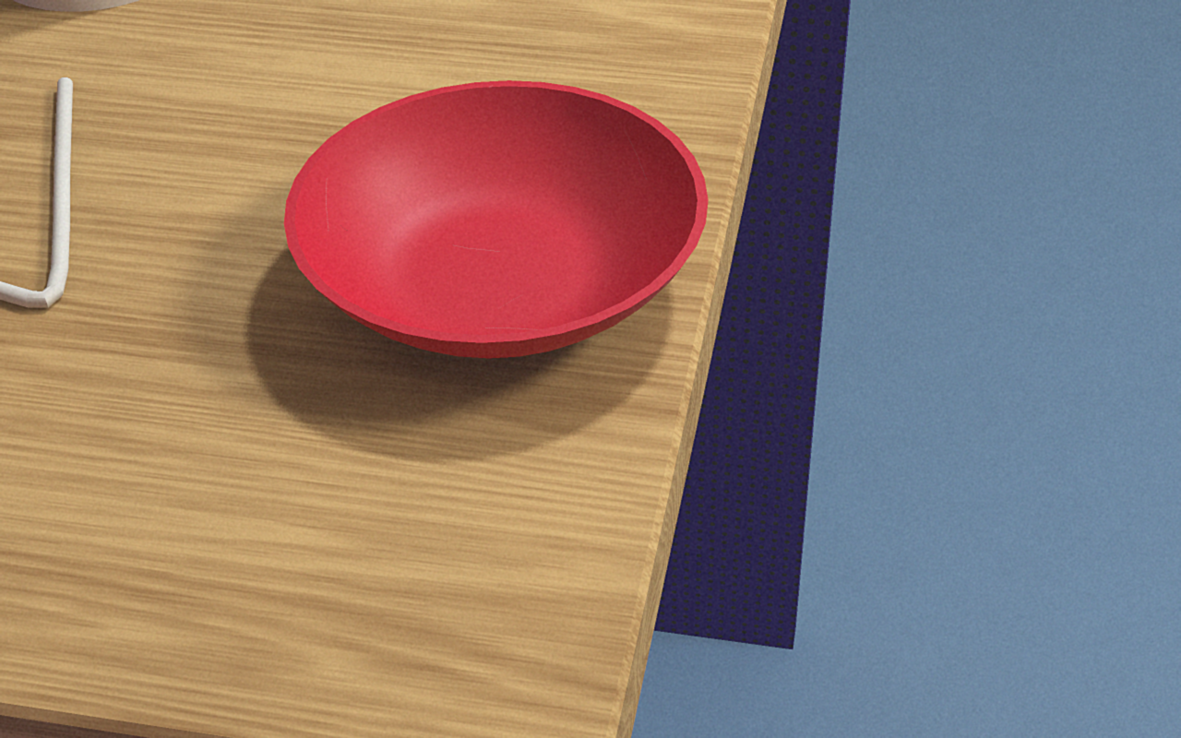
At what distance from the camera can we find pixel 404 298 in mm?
508

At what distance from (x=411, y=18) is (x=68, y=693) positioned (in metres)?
0.290

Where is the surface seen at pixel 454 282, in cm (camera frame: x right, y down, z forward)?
(-3.9, -2.4, 51.2)

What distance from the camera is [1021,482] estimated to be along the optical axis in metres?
1.587

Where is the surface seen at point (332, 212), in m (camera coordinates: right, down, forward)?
(-0.074, -0.045, 0.515)

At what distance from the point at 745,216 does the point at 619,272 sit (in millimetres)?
666

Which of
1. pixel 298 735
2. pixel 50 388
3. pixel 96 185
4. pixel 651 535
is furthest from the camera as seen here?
pixel 96 185

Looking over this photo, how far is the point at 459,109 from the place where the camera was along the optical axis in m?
0.541

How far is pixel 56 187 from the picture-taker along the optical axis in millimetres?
548

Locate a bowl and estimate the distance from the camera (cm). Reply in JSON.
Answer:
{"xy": [496, 217], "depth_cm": 53.4}

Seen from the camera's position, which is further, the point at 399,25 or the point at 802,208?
the point at 802,208

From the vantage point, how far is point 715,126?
57.1cm

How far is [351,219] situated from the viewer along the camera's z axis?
0.520 meters

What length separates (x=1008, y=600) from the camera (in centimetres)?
149.0

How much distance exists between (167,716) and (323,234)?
0.502 feet

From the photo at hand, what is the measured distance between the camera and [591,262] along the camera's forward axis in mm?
517

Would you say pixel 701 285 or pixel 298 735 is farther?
pixel 701 285

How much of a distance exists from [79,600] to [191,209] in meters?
0.152
